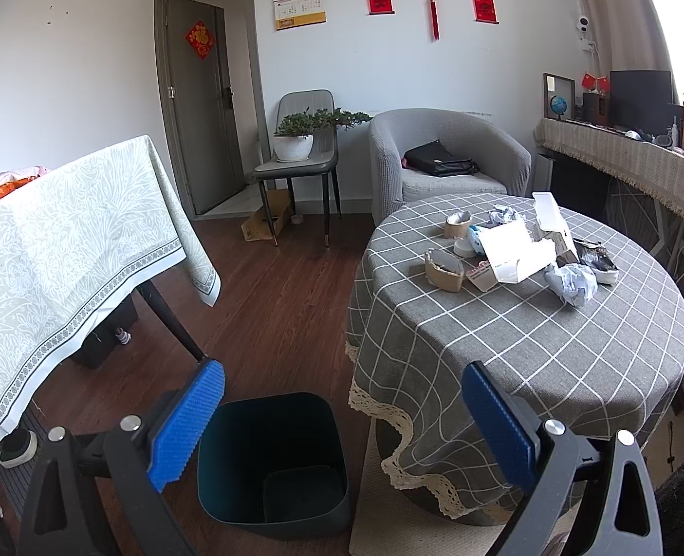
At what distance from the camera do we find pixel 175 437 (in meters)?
0.069

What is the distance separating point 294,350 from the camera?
95.3cm

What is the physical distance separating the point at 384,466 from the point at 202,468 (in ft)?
0.951

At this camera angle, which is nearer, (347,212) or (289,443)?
(289,443)

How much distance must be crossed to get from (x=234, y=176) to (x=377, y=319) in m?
2.865

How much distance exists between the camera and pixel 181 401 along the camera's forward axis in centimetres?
7.8

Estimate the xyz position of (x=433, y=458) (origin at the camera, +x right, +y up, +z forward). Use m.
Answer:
(0.081, -0.160, 0.221)

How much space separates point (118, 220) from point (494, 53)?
1952 mm

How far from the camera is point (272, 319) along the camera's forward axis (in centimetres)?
109.1

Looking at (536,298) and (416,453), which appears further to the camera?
(536,298)

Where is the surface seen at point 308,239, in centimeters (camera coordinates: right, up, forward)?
(-18.4, 21.6, 165.5)

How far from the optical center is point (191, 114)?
6.565ft

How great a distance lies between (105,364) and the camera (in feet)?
2.930

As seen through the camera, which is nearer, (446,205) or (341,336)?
(446,205)

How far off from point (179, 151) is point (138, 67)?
0.821 m

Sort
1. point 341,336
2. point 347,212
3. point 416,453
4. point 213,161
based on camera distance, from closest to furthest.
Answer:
point 416,453 → point 341,336 → point 347,212 → point 213,161

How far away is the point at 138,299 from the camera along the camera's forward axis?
4.199ft

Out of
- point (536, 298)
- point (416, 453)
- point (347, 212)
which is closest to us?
point (416, 453)

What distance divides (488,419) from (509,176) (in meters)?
1.339

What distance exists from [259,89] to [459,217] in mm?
1780

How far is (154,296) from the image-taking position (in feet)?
2.123

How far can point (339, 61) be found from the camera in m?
1.433

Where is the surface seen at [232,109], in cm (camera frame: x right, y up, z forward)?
(-107.7, 166.8, 248.2)
